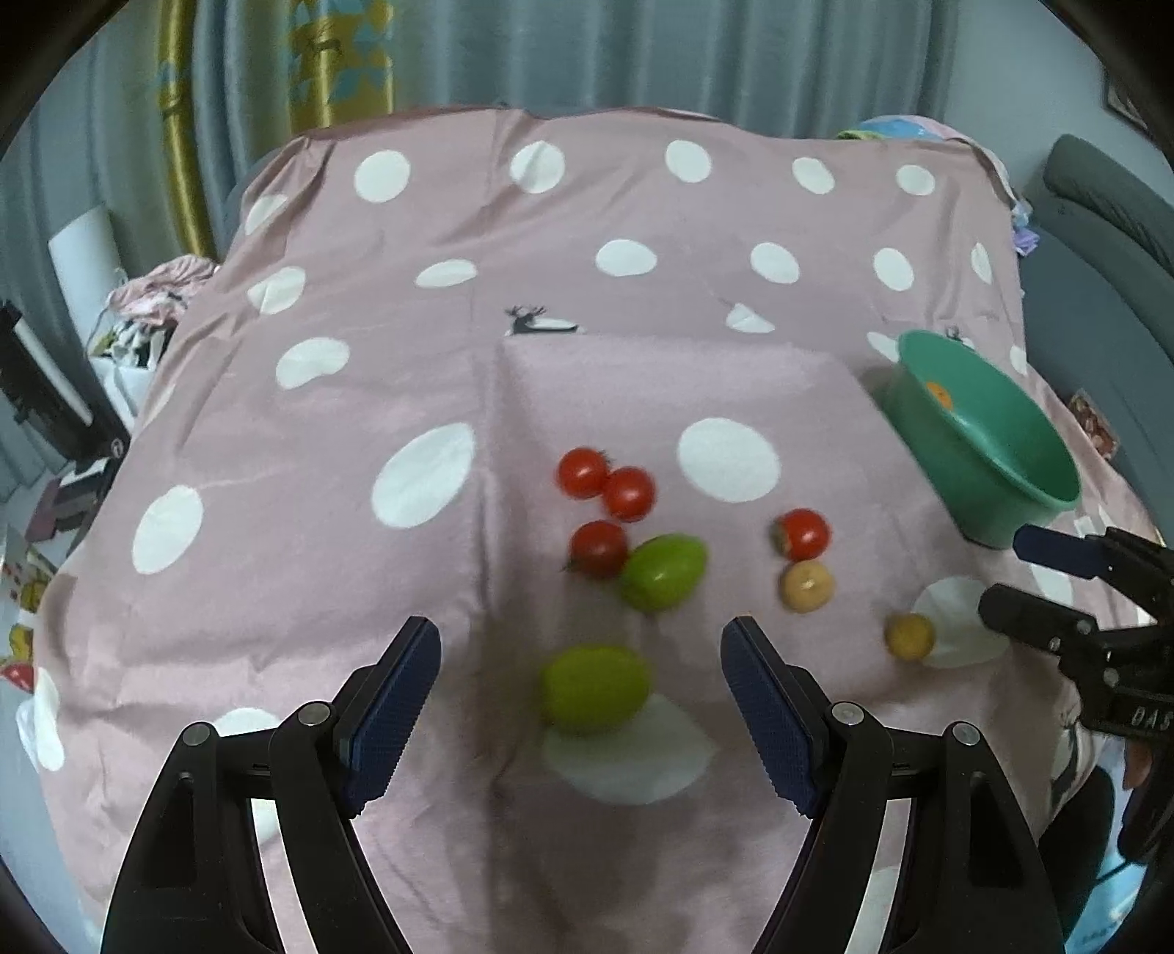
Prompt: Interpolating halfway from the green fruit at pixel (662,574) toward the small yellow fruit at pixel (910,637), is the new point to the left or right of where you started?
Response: right

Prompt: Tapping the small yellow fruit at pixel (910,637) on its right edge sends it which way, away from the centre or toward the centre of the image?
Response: toward the centre

